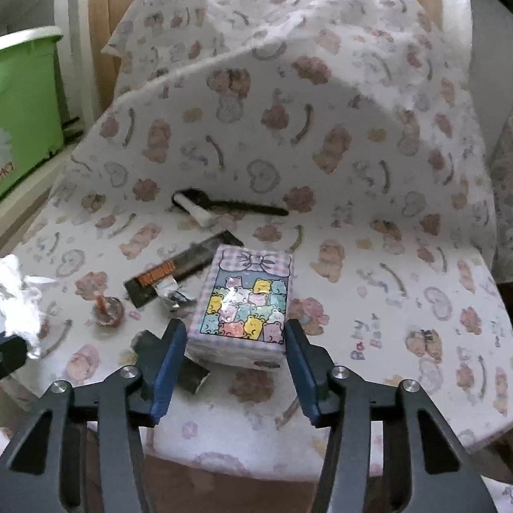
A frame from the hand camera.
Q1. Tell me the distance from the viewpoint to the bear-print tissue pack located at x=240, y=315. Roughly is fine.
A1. That's 0.13 metres.

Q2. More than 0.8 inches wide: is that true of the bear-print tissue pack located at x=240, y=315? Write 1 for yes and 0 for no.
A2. 1

